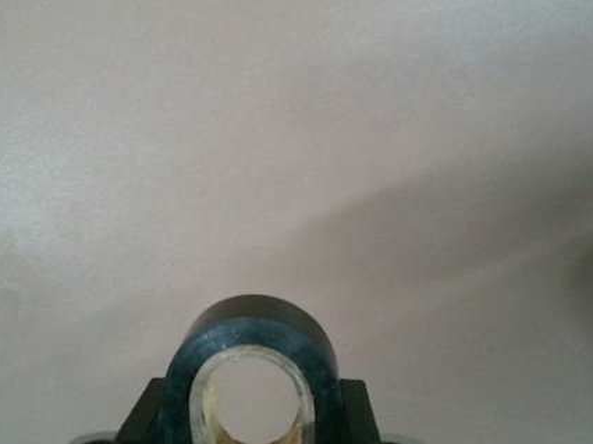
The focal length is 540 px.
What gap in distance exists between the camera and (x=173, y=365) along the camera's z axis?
0.138 meters

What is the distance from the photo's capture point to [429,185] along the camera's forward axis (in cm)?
27.6

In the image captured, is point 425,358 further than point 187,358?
Yes

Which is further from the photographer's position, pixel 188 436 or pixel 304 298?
pixel 304 298

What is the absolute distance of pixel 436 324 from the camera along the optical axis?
0.288 m

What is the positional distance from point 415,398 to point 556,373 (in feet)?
0.260

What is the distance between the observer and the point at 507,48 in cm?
26.7

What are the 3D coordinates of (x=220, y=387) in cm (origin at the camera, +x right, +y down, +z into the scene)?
(-4.1, 8.9, 28.7)

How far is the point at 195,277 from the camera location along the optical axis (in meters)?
0.277

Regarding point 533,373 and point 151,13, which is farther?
point 533,373

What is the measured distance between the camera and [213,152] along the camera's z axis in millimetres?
267

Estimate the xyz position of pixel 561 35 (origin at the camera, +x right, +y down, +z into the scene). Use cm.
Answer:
(13.1, -9.2, 26.8)

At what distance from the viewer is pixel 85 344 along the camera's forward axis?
279 millimetres

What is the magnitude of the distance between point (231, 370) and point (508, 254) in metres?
0.159

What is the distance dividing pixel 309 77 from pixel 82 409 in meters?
0.211

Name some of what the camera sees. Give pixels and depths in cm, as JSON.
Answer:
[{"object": "dark tape roll", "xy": [254, 330], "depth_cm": 13.6}]

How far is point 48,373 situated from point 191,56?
0.591ft

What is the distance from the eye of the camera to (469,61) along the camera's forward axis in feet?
0.877
